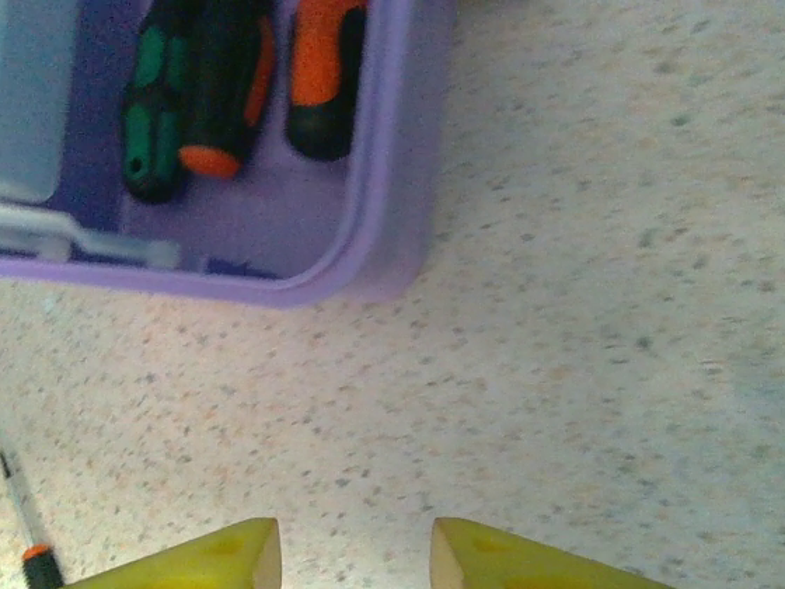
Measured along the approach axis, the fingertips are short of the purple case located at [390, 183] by 61 mm.
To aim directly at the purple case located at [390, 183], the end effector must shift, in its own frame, up.
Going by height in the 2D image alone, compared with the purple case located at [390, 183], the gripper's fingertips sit lower.
